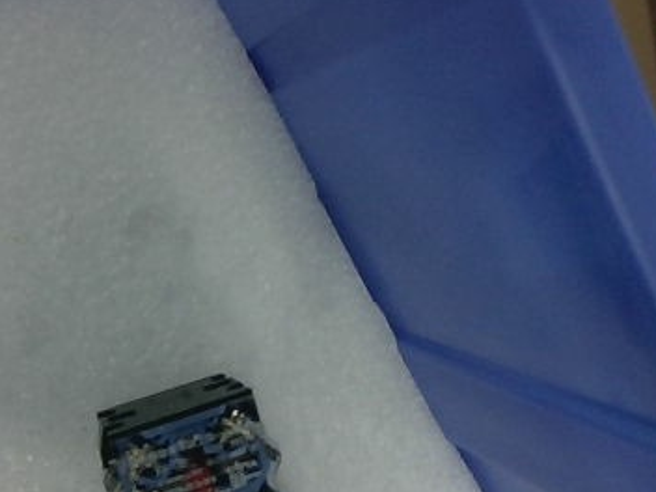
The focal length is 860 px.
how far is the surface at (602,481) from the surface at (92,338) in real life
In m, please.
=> about 0.12 meters
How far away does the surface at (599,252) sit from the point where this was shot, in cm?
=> about 13 centimeters
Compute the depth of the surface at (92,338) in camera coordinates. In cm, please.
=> about 20 centimeters
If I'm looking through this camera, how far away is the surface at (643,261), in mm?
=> about 122 millimeters
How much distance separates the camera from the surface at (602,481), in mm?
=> about 166 millimeters
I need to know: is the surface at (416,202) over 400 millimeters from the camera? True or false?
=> false
